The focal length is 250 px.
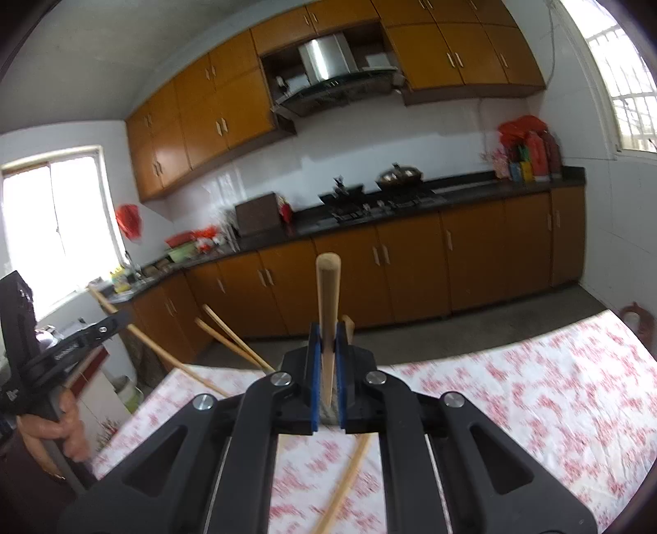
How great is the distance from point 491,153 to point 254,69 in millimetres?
1852

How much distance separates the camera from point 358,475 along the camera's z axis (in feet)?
0.867

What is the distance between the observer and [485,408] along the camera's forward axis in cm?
29.6

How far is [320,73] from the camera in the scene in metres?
1.312

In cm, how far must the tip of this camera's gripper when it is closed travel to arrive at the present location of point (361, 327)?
156.2

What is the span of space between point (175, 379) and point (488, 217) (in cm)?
159.9

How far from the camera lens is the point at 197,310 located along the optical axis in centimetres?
186.0

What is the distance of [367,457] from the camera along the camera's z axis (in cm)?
29.1

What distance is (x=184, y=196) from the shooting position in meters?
2.213

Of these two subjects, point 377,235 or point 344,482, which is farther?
point 377,235

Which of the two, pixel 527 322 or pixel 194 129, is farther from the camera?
pixel 194 129

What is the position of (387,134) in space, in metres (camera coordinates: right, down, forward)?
(0.442, -0.990, 1.648)

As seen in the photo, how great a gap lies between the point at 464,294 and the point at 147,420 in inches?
64.09

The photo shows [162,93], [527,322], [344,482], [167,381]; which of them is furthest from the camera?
[162,93]

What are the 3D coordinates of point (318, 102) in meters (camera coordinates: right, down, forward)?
(-0.057, -1.123, 1.441)

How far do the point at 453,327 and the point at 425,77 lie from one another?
1.579 m

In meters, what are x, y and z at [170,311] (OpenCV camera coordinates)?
(-1.159, 0.319, 1.585)

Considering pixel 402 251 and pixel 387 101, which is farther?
pixel 387 101

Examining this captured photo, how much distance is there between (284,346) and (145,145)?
219.2 cm

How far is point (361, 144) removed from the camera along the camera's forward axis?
1716 millimetres

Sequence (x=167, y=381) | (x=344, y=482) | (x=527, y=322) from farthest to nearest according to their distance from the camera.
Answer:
1. (x=527, y=322)
2. (x=167, y=381)
3. (x=344, y=482)

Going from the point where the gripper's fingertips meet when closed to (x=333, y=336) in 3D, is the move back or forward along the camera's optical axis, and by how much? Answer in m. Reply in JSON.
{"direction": "back", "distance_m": 0.021}

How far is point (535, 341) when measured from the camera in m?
0.370

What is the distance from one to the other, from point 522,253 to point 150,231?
3.075m

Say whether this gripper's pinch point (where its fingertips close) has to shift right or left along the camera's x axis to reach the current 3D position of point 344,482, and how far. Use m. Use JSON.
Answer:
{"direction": "right", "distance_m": 0.022}

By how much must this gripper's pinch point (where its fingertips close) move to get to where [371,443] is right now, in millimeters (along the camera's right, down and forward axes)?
(67, 231, 184)

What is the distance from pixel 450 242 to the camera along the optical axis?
4.265 ft
